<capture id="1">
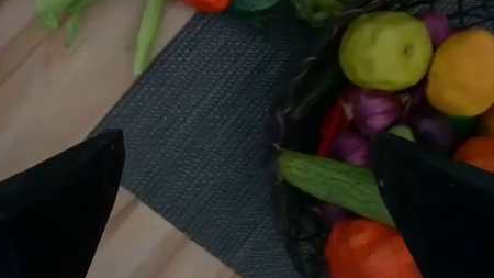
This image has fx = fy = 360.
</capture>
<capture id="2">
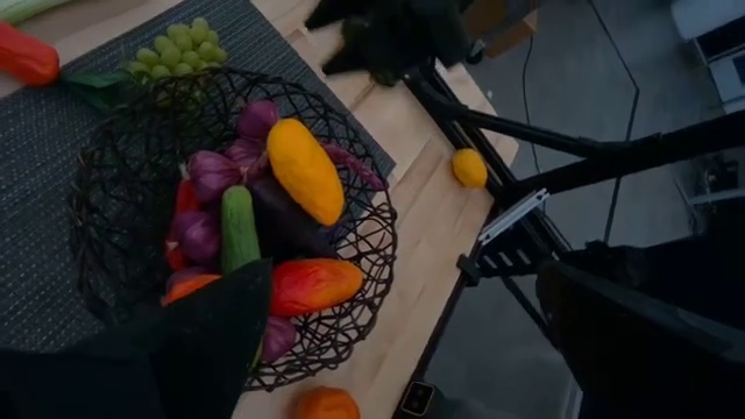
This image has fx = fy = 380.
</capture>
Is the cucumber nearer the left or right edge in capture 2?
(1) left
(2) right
1
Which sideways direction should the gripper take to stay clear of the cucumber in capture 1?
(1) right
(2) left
2
